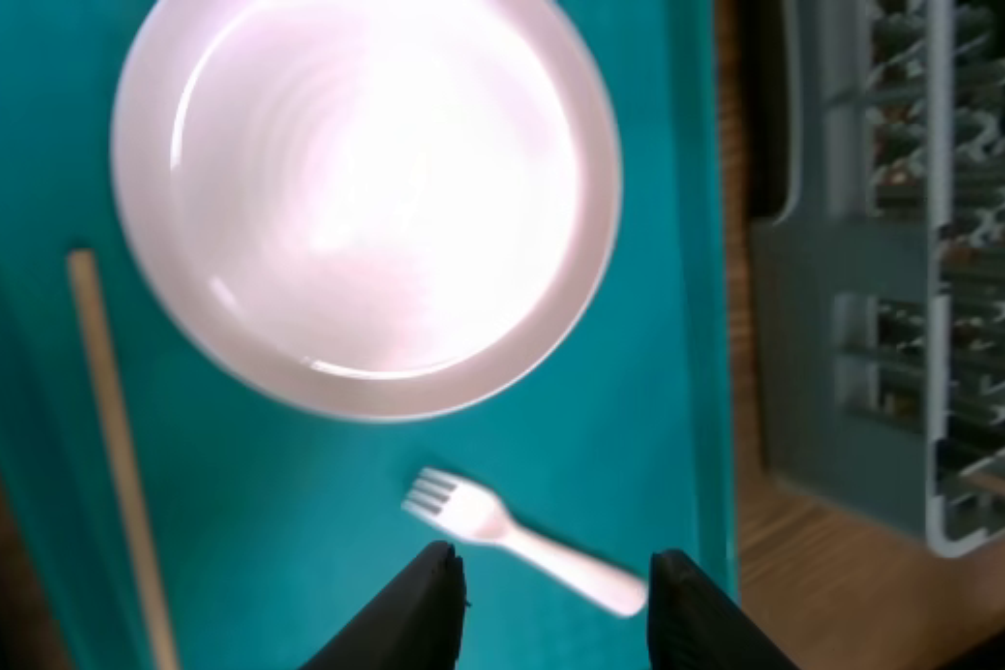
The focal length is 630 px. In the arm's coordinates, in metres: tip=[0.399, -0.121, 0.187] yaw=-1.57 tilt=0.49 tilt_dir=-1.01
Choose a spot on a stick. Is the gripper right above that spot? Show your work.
Stick: pixel (80, 262)
Where the gripper would land: (372, 346)
Offset right in the picture ≈ -0.097 m
Offset up in the picture ≈ 0.037 m
Picture right, in the arm's axes = (cos(yaw), sin(yaw)) = (cos(-1.57), sin(-1.57)) = (0.001, -1.000)
Picture up, in the arm's axes = (-sin(yaw), cos(yaw)) = (1.000, 0.001)
Move = offset right × picture right + offset up × picture up = -0.097 × (0.001, -1.000) + 0.037 × (1.000, 0.001) = (0.037, 0.097) m
New position = tip + move = (0.399, -0.121) + (0.037, 0.097) = (0.436, -0.024) m
Length of the move = √(0.037² + 0.097²) = 0.104 m
Lined up (within 0.02 m)? 0.104 ≥ 0.02, so no
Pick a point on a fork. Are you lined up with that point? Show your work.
Fork: pixel (450, 502)
Where the gripper would land: (372, 346)
Offset right in the picture ≈ 0.031 m
Offset up in the picture ≈ -0.075 m
Picture right, in the arm's axes = (cos(yaw), sin(yaw)) = (cos(-1.57), sin(-1.57)) = (0.001, -1.000)
Picture up, in the arm's axes = (-sin(yaw), cos(yaw)) = (1.000, 0.001)
Move = offset right × picture right + offset up × picture up = 0.031 × (0.001, -1.000) + (-0.075) × (1.000, 0.001) = (-0.075, -0.031) m
New position = tip + move = (0.399, -0.121) + (-0.075, -0.031) = (0.324, -0.152) m
Length of the move = √((-0.075)² + (-0.031)²) = 0.081 m
Lined up (within 0.02 m)? 0.081 ≥ 0.02, so no
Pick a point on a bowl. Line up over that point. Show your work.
Bowl: pixel (368, 142)
Where the gripper would land: (372, 346)
Offset right in the picture ≈ 0.003 m
Offset up in the picture ≈ 0.082 m
Picture right, in the arm's axes = (cos(yaw), sin(yaw)) = (cos(-1.57), sin(-1.57)) = (0.001, -1.000)
Picture up, in the arm's axes = (-sin(yaw), cos(yaw)) = (1.000, 0.001)
Move = offset right × picture right + offset up × picture up = 0.003 × (0.001, -1.000) + 0.082 × (1.000, 0.001) = (0.082, -0.003) m
New position = tip + move = (0.399, -0.121) + (0.082, -0.003) = (0.481, -0.124) m
Length of the move = √(0.082² + (-0.003)²) = 0.082 m
Lined up already (within 0.02 m)? 0.082 ≥ 0.02, so no
